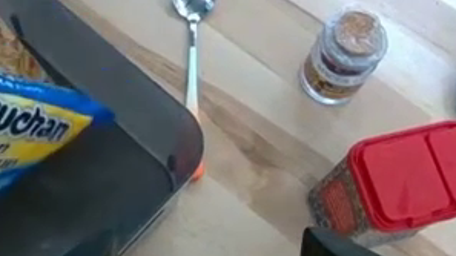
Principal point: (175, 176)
### Roughly where is the red-lidded jar relative to the camera, in cm? Use x forward, y left, z up for the axes and give x, y, z.
(23.9, -11.5, -0.4)

### What is the position of the small bottle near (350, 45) expressed in the camera frame? Axes: x forward, y left, z up. Answer in cm.
(29.1, -10.4, 7.4)

